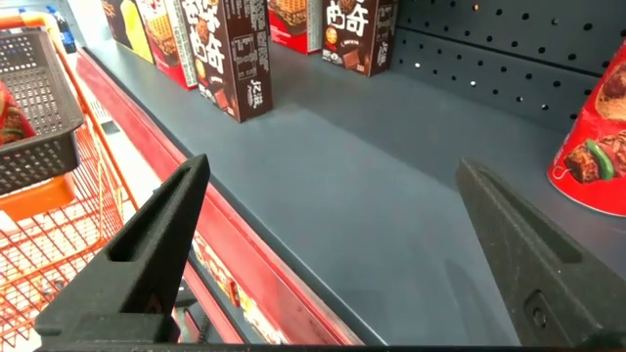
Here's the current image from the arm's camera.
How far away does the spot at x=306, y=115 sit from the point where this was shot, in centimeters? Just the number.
38.1
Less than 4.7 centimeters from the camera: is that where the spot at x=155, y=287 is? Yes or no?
No.
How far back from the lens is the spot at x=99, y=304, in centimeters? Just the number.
6.5
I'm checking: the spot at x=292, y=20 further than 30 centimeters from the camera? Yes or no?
Yes.
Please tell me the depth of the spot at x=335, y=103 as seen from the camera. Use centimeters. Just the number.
40.1
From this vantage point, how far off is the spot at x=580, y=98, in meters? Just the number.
0.354
